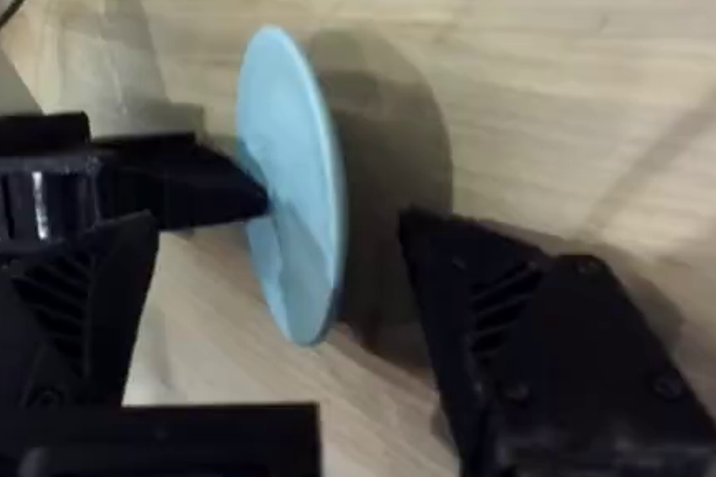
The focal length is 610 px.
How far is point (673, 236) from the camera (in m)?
0.153
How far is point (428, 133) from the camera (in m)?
0.205
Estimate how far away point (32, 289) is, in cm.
14.8
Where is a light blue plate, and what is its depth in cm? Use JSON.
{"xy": [287, 138], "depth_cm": 22.1}
